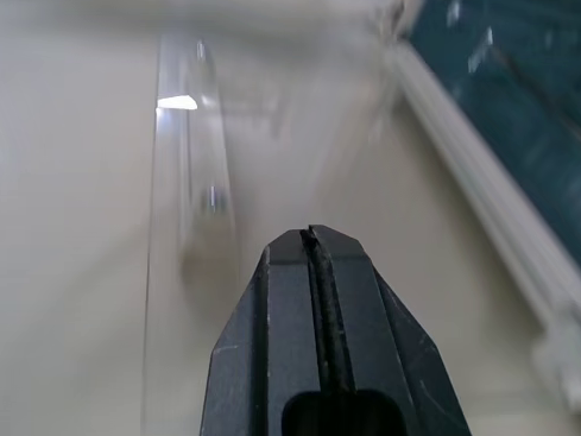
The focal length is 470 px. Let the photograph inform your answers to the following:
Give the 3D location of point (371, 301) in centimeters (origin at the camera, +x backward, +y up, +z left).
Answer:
(-7.0, -1.2, -1.2)

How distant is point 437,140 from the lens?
233 millimetres

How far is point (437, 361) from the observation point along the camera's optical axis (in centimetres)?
6.5

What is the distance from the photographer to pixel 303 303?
2.72 inches

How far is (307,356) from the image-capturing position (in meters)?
0.063

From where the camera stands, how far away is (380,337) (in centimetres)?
6.5

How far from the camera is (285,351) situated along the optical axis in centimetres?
6.3

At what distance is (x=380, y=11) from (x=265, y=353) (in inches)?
11.91

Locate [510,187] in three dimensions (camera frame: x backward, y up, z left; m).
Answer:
(-0.202, 0.013, -0.095)

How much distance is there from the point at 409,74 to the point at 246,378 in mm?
233

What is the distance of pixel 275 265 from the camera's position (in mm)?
76

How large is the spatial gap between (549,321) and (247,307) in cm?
14.0

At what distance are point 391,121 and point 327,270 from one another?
0.258 meters

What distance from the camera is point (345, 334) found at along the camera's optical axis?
0.065 m

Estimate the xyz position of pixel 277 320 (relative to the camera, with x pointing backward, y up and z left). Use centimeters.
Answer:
(-6.7, -1.4, 0.2)

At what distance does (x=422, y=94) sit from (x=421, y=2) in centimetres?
9.5

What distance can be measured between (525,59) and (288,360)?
0.365m

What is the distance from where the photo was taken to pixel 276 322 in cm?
6.6
